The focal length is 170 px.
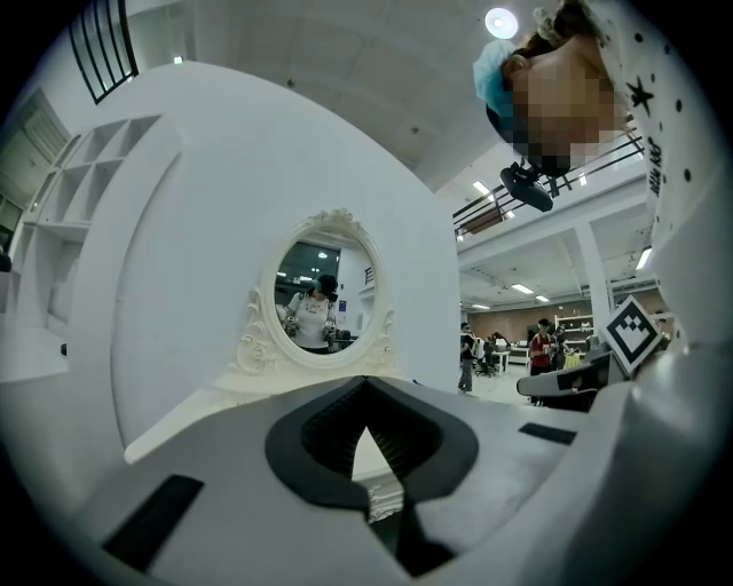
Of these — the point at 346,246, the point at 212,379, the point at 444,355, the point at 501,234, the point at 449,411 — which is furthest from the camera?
the point at 501,234

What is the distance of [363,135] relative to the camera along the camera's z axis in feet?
3.32

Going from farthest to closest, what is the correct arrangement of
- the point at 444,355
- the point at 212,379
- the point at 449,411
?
the point at 444,355
the point at 212,379
the point at 449,411

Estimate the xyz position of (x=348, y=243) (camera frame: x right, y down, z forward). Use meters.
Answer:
(-0.082, -0.245, 0.810)

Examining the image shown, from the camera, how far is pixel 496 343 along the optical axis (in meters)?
4.92

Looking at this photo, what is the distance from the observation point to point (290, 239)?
67.2 centimetres

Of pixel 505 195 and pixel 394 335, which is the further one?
pixel 505 195

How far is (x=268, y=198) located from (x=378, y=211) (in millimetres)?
572

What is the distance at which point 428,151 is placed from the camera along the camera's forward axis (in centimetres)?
411.3

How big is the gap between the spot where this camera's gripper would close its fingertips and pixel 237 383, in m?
0.60

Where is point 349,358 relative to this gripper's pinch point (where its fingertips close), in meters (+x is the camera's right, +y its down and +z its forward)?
(-0.075, 0.222, 0.596)

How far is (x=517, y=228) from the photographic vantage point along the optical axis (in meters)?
2.08

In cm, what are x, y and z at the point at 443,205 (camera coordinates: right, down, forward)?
(64.1, -73.1, 126.5)

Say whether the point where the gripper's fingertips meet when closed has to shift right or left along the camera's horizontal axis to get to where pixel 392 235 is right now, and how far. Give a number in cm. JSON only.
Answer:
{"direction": "right", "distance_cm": 13.9}

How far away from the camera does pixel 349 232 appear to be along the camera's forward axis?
795mm

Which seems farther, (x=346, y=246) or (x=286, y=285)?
(x=346, y=246)

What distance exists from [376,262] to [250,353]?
2.168 feet

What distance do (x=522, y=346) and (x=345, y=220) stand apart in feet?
24.99

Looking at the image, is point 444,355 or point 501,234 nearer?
point 444,355

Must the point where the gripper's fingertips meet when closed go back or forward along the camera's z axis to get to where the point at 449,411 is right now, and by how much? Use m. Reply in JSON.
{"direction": "back", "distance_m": 0.047}

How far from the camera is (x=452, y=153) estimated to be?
361.1 cm

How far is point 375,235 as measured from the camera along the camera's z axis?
2.876 feet

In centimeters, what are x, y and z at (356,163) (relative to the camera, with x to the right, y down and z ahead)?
(-5.6, -81.2, 92.1)

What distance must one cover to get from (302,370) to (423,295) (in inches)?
28.44

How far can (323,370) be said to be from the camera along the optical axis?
25.54 inches

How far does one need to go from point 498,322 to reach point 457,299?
6851mm

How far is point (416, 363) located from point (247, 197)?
115.5cm
